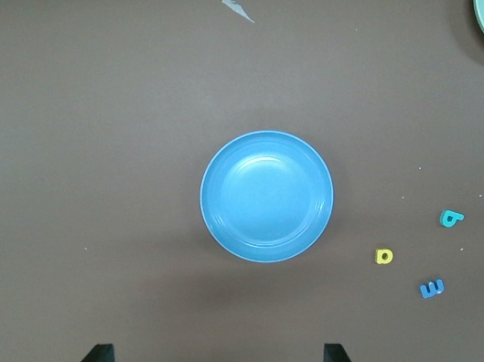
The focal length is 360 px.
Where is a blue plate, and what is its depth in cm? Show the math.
Location: (267, 188)
Edges: (200, 196), (332, 196)
Apparent span = 332 − 200 = 132 px
Actual span ≈ 19.5 cm
Depth = focal length × actual span / apparent span = 360 × 19.5 / 132 = 53.2 cm
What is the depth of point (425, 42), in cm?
51.1
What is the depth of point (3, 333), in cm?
58.7
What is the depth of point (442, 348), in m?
0.595
